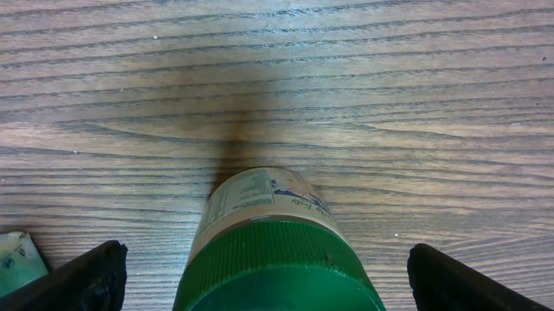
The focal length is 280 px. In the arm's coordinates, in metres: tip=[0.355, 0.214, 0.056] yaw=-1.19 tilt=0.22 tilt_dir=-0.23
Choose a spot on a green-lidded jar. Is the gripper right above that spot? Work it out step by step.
Green-lidded jar: pixel (273, 262)
Spot straight below the gripper: (261, 190)
Offset right in the image ≈ -0.003 m
Offset up in the image ≈ 0.010 m (measured parallel to the ground, though from here the point appears below the landing spot)
Image right, in the arm's axes = (cos(yaw), sin(yaw)) = (cos(-1.19), sin(-1.19)) = (0.372, -0.928)
Image up, in the arm's axes = (-sin(yaw), cos(yaw)) = (0.928, 0.372)
Move = offset right × image right + offset up × image up = -0.003 × (0.372, -0.928) + 0.010 × (0.928, 0.372) = (0.008, 0.007) m
Goal = tip + move = (0.355, 0.214) + (0.008, 0.007) = (0.363, 0.221) m
Distance to move = √(0.008² + 0.007²) = 0.011 m
Lined up (within 0.02 m)? 0.011 < 0.02, so yes
